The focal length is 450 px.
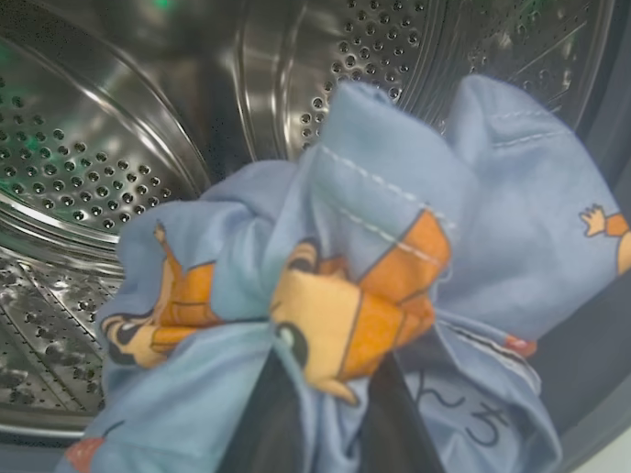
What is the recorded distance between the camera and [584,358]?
0.494ft

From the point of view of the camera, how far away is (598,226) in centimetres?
9.5

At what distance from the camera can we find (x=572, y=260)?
0.308 feet

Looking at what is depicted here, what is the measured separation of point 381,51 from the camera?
0.407 meters

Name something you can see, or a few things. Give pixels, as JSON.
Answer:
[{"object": "bunched light-blue garment", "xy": [399, 216]}, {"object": "drum", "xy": [14, 124]}]

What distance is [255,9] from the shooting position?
0.357 m

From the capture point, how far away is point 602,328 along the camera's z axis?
14.8cm

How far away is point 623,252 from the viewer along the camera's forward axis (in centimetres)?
9.4
